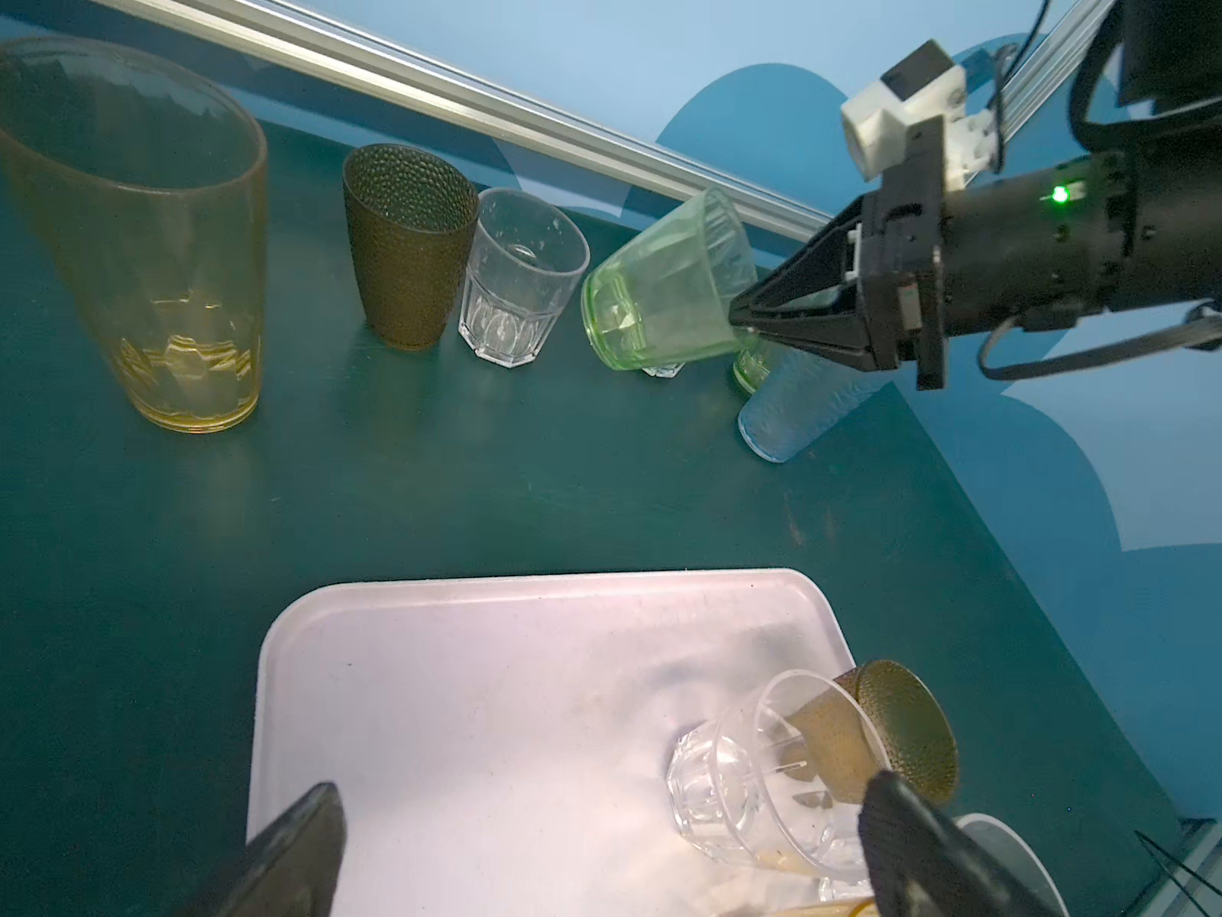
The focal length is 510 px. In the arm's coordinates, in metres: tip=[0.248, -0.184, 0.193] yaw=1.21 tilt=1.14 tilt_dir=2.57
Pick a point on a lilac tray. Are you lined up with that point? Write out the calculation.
Lilac tray: pixel (473, 715)
Spot straight below the gripper: (424, 861)
Error right in the picture ≈ 0.012 m
Error up in the picture ≈ 0.058 m
Picture right, in the arm's axes = (cos(yaw), sin(yaw)) = (cos(1.21), sin(1.21)) = (0.353, 0.936)
Picture up, in the arm's axes = (-sin(yaw), cos(yaw)) = (-0.936, 0.353)
Move = error right × picture right + error up × picture up = 0.012 × (0.353, 0.936) + 0.058 × (-0.936, 0.353) = (-0.050, 0.032) m
Target = tip + move = (0.248, -0.184) + (-0.050, 0.032) = (0.198, -0.152) m
Distance to move = √((-0.050)² + 0.032²) = 0.059 m
Lined up (within 0.02 m)? 0.059 ≥ 0.02, so no
